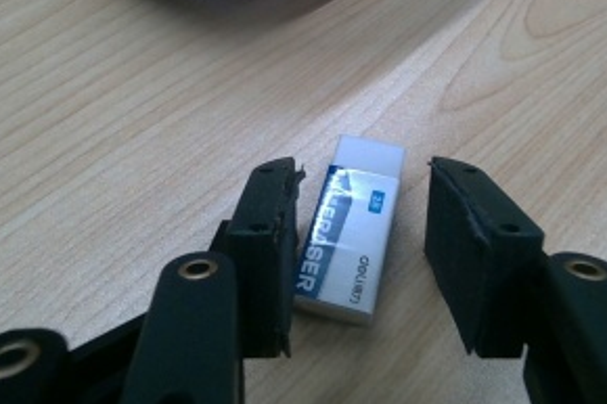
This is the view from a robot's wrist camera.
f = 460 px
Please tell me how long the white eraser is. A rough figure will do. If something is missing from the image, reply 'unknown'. 2 inches
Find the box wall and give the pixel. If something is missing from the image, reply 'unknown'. unknown
